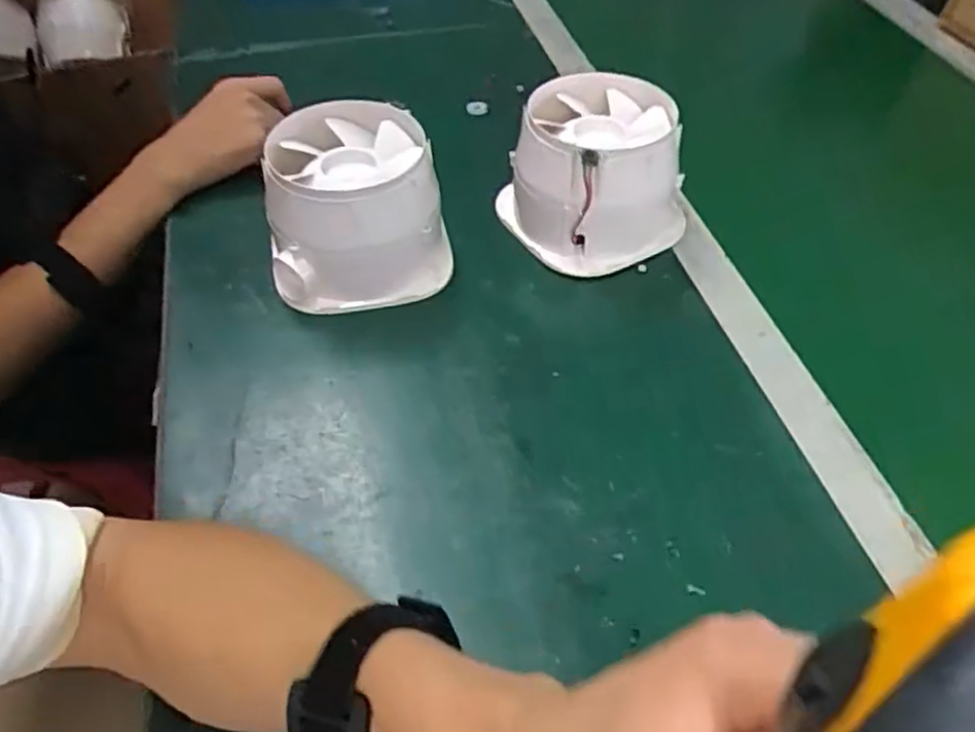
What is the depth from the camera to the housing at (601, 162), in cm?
57.3
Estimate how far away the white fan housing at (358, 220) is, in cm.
55.2
